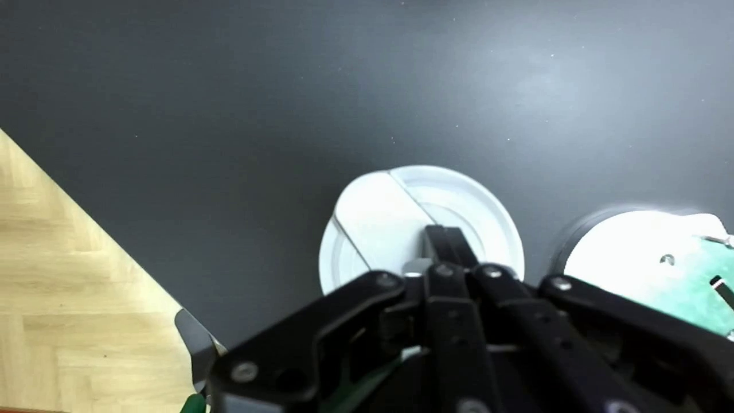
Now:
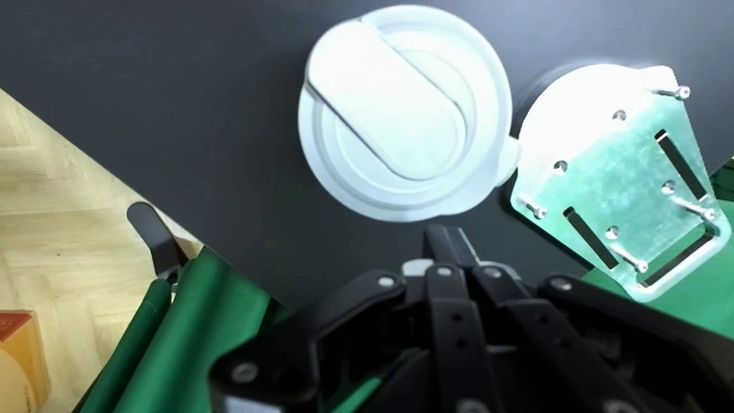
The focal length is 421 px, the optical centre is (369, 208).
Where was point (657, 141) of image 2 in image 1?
[713, 287]
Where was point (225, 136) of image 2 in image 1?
[277, 266]
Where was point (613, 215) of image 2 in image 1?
hidden
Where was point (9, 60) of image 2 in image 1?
[105, 197]
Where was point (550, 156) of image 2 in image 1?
hidden
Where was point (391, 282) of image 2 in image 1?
on the gripper
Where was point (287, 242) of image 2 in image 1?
hidden
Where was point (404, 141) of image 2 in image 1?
hidden
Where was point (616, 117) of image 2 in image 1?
[664, 261]
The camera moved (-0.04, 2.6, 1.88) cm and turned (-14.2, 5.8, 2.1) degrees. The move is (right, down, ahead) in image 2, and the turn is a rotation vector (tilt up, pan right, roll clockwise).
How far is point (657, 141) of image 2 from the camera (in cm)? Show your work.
Match in image 1: (713, 287)
Lens distortion: small
With the camera's turn undone = (713, 287) rotated by (14.2, -5.8, -2.1) degrees = (644, 169)
Shift in y = 169 − 141 = 28 px
Pixels from centre = 169 − 208 = -39 px
Depth = (focal length × move down − pixels from centre × move ahead) / shift = (421 × 2.6 − (-39) × 1.88) / 28 = (1094.6 − (-73.32)) / 28 = 1167.92 / 28 = 41.7 cm
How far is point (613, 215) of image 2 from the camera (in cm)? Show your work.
Match in image 1: hidden, so can't triangulate
Depth by eye ≈ 43.6 cm
